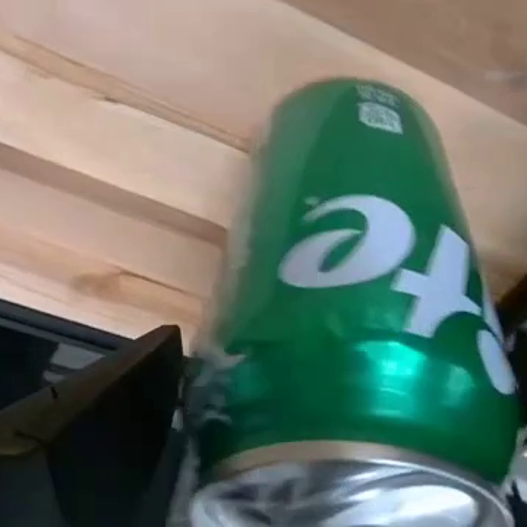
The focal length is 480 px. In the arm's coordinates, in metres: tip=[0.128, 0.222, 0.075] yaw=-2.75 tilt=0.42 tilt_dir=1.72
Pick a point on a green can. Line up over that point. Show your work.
Green can: at (372, 294)
Spot straight below the gripper: (370, 152)
Error right in the image ≈ 0.001 m
Error up in the image ≈ 0.028 m (measured parallel to the ground, though from here the point appears below the landing spot)
Image right, in the arm's axes = (cos(yaw), sin(yaw)) = (cos(-2.75), sin(-2.75)) = (-0.924, -0.382)
Image up, in the arm's axes = (-sin(yaw), cos(yaw)) = (0.382, -0.924)
Move = error right · image right + error up · image up = 0.001 · (-0.924, -0.382) + 0.028 · (0.382, -0.924) = (0.010, -0.026) m
Goal = tip + move = (0.128, 0.222) + (0.010, -0.026) = (0.138, 0.196) m
Distance to move = √(0.010² + (-0.026)²) = 0.028 m
Lined up already (within 0.02 m)? 0.028 ≥ 0.02, so no
